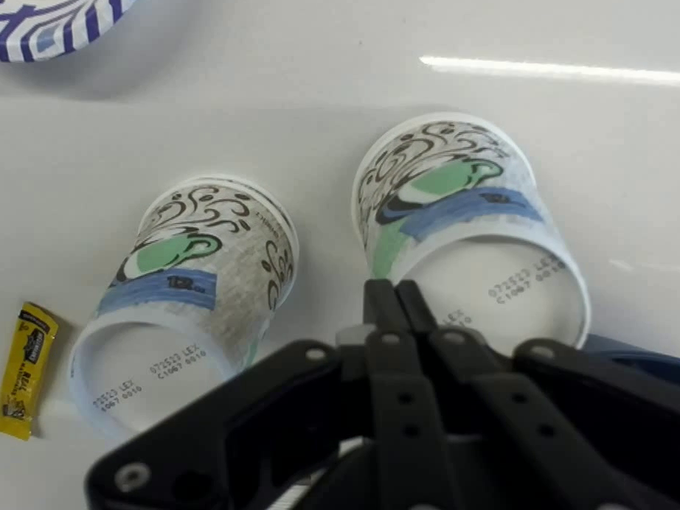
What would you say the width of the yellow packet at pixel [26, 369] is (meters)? 0.026 m
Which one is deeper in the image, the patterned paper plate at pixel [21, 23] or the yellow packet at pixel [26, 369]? the yellow packet
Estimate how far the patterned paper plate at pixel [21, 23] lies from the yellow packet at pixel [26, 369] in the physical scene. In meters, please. 0.216 m
